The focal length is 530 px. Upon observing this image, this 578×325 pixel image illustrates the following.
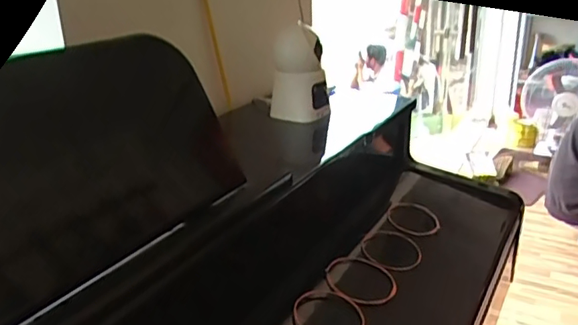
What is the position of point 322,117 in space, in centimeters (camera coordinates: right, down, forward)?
(4.6, -6.2, 72.4)

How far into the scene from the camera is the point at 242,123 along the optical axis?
80.8cm

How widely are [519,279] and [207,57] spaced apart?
134.8 centimetres

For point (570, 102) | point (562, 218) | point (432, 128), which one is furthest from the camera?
point (432, 128)

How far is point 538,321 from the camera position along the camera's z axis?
1562 millimetres

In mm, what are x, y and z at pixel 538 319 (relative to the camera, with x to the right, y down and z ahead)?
(743, 467, 1566)

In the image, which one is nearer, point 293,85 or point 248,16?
point 293,85

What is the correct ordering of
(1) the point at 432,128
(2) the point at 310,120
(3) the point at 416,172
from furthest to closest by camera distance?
(1) the point at 432,128, (3) the point at 416,172, (2) the point at 310,120

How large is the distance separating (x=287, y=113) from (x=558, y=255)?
147.0 centimetres

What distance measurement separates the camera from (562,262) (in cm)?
177.5

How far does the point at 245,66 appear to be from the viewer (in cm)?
83.6

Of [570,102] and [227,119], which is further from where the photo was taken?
[570,102]

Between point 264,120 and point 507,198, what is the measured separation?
0.364 metres

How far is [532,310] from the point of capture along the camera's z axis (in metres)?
1.587

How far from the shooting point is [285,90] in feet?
2.406

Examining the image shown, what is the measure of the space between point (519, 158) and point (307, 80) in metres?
1.936

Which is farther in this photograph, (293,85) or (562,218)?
(562,218)

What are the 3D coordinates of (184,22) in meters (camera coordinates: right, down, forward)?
(-0.151, -0.202, 0.760)

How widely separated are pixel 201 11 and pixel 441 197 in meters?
0.438

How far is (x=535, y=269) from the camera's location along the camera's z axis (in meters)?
1.721

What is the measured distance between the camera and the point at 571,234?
183.0cm

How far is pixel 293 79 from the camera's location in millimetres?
720

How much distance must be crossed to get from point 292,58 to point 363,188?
0.261m
